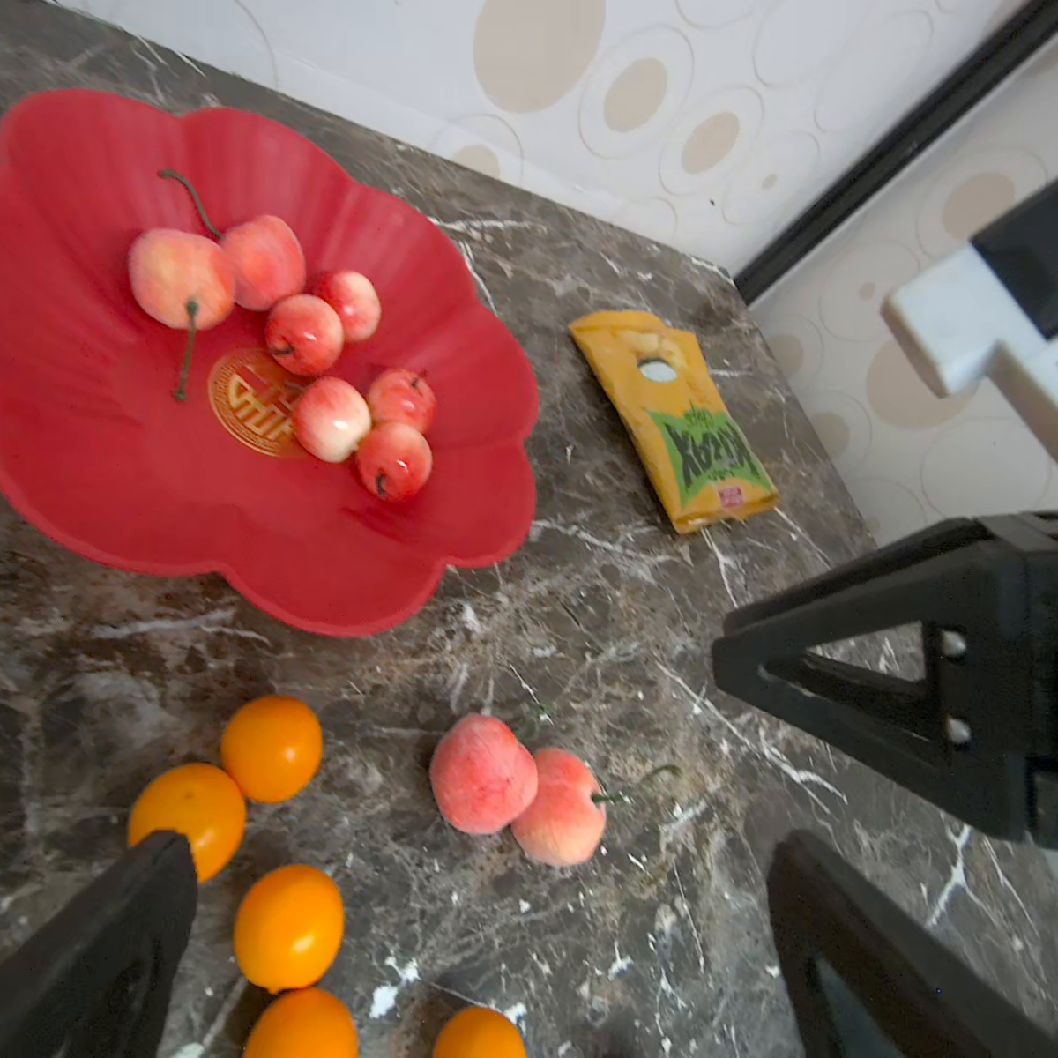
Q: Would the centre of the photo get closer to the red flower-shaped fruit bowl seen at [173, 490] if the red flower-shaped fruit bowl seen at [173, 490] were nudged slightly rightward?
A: yes
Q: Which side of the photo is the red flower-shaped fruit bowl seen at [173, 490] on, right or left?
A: left
